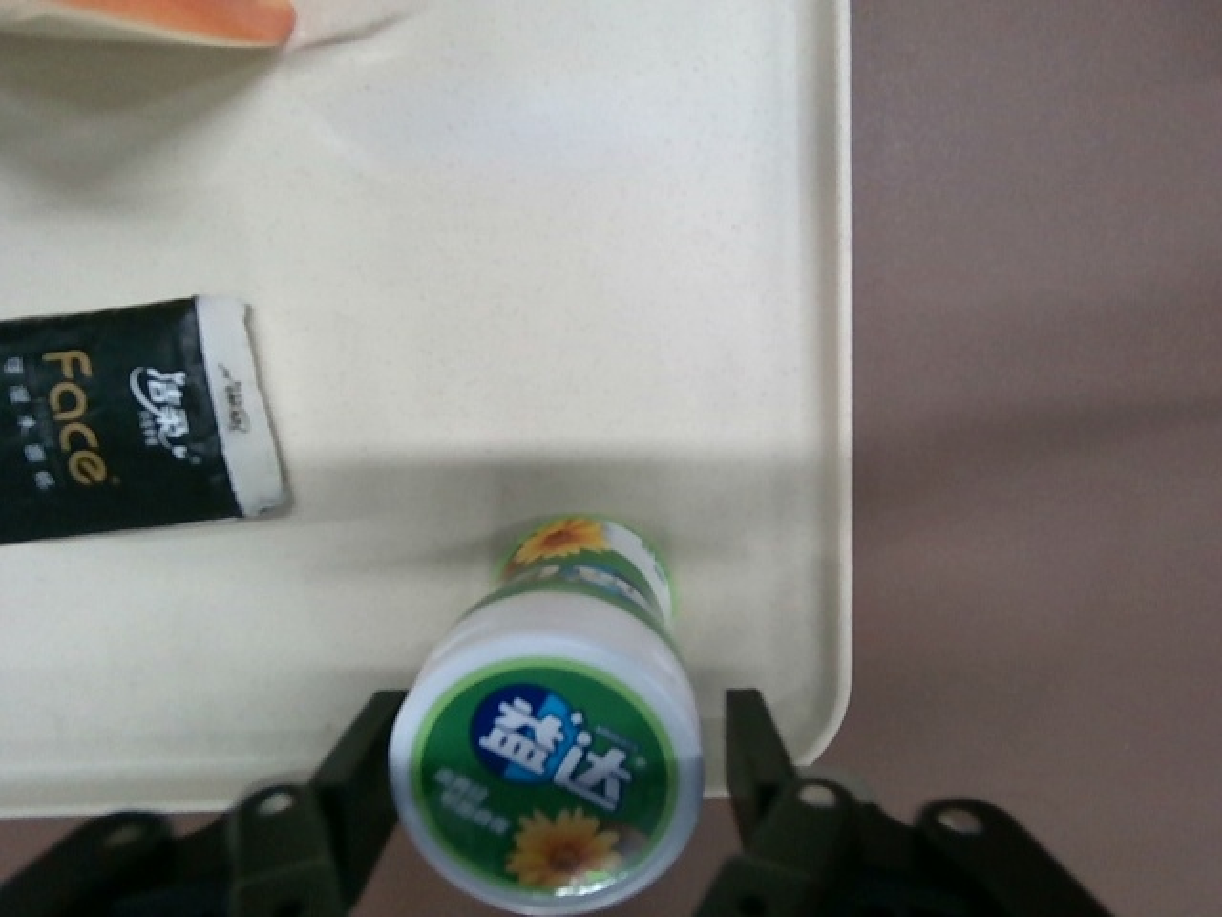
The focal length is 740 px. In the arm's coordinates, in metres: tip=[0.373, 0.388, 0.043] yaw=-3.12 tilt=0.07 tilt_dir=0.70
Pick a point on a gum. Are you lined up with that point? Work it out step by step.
Gum: pixel (543, 765)
Going straight down, the gripper lands at: (573, 712)
Error right in the image ≈ -0.001 m
Error up in the image ≈ 0.007 m (measured in the arm's xy plane; from this camera angle, the point appears below the landing spot)
Image right, in the arm's axes = (cos(yaw), sin(yaw)) = (cos(-3.12), sin(-3.12)) = (-1.000, -0.022)
Image up, in the arm's axes = (-sin(yaw), cos(yaw)) = (0.022, -1.000)
Move = error right · image right + error up · image up = -0.001 · (-1.000, -0.022) + 0.007 · (0.022, -1.000) = (0.001, -0.007) m
Goal = tip + move = (0.373, 0.388) + (0.001, -0.007) = (0.374, 0.381) m
Length of the move = √(0.001² + (-0.007)²) = 0.007 m
Lined up (within 0.02 m)? 0.007 < 0.02, so yes
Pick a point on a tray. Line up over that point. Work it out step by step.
Tray: pixel (573, 230)
Going straight down, the gripper lands at: (573, 712)
Error right in the image ≈ -0.003 m
Error up in the image ≈ 0.104 m
Image right, in the arm's axes = (cos(yaw), sin(yaw)) = (cos(-3.12), sin(-3.12)) = (-1.000, -0.022)
Image up, in the arm's axes = (-sin(yaw), cos(yaw)) = (0.022, -1.000)
Move = error right · image right + error up · image up = -0.003 · (-1.000, -0.022) + 0.104 · (0.022, -1.000) = (0.005, -0.104) m
Goal = tip + move = (0.373, 0.388) + (0.005, -0.104) = (0.378, 0.284) m
Length of the move = √(0.005² + (-0.104)²) = 0.104 m
Lined up before the move (within 0.02 m)? 0.104 ≥ 0.02, so no
